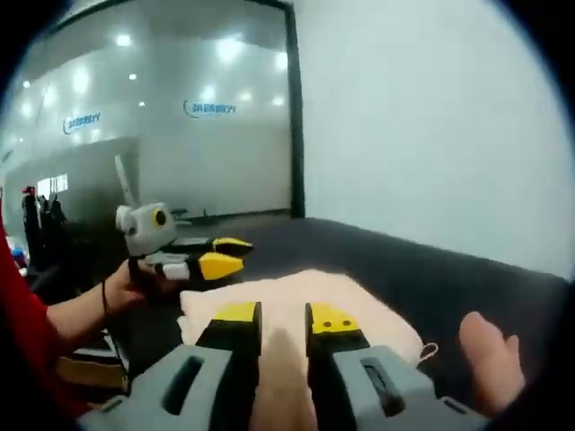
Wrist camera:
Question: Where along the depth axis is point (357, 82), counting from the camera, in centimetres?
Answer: 58.3 centimetres

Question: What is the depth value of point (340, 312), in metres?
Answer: 0.092 metres

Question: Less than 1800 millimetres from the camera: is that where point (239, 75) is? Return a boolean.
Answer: true

